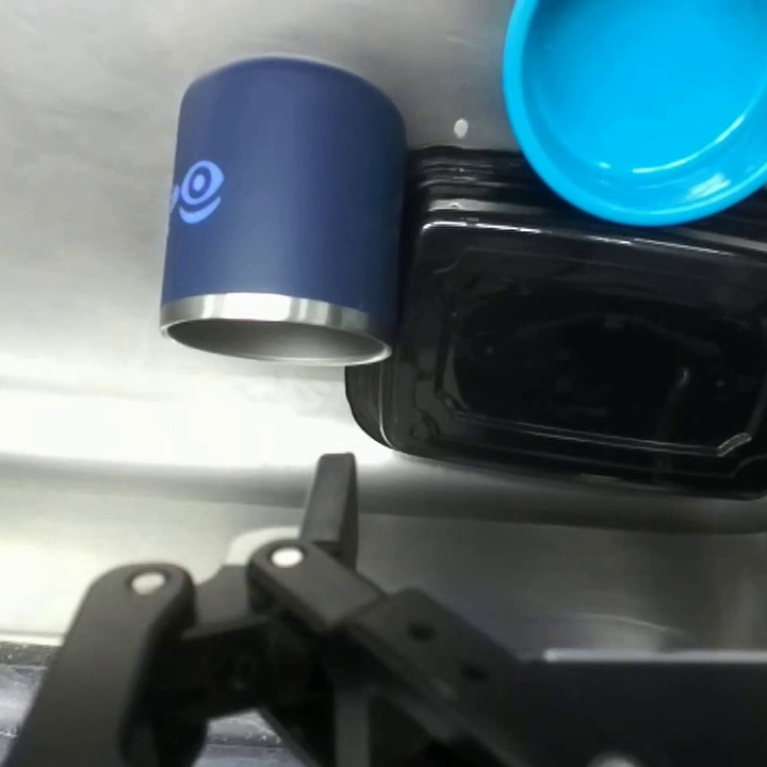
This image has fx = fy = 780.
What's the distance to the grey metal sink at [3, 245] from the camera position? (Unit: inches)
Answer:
14.0 in
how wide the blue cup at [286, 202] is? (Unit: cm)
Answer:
8.2 cm
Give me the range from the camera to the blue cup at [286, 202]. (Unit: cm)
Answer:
26.3 cm
